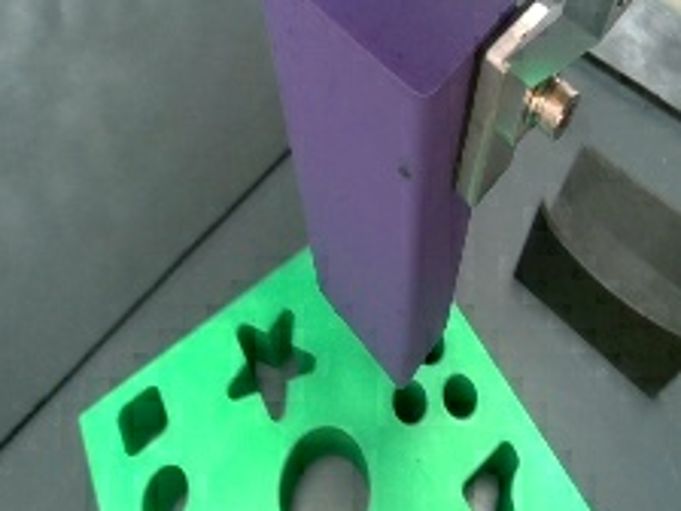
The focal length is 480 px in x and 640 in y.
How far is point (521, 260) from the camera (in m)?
0.375
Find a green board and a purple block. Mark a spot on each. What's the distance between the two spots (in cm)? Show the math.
Green board: pixel (193, 466), depth: about 27.7 cm
Purple block: pixel (375, 71), depth: about 11.1 cm
Difference across the image: about 17.7 cm
Depth difference = 27.7 - 11.1 = 16.6 cm
Straight-line distance = sqrt(difference across the image^2 + depth difference^2) = sqrt(17.7^2 + 16.6^2) = 24.3 cm
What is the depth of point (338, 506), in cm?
31.0
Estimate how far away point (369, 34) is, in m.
0.112
